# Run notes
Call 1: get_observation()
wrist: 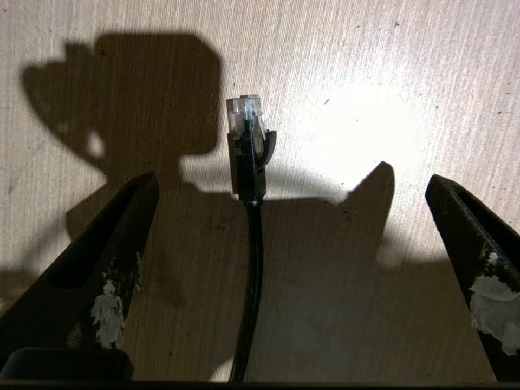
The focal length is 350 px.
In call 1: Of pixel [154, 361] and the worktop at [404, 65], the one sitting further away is pixel [154, 361].
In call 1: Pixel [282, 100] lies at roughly 14.6 cm from the camera.
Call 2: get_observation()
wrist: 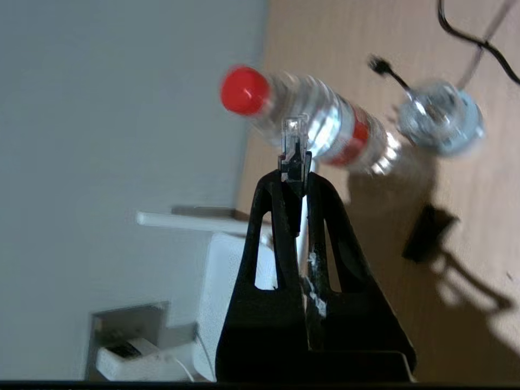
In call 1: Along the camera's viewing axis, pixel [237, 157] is 14.5 cm out.
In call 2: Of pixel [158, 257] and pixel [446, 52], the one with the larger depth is pixel [158, 257].
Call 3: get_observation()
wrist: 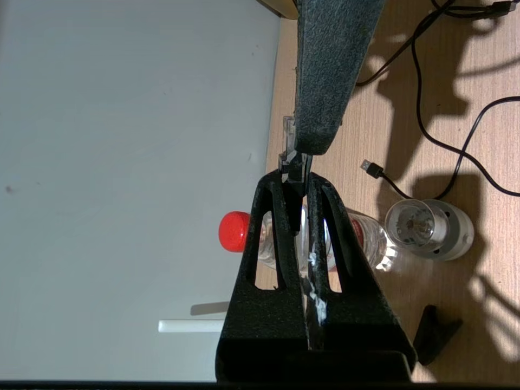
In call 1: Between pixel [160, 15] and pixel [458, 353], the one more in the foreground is pixel [160, 15].
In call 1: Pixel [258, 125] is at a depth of 14.5 cm.
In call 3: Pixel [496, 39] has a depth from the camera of 35.6 cm.
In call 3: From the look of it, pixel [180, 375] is 46.9 cm from the camera.
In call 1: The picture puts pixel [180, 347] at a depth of 17.3 cm.
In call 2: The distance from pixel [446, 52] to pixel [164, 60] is 31.5 cm.
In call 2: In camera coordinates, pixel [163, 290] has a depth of 46.1 cm.
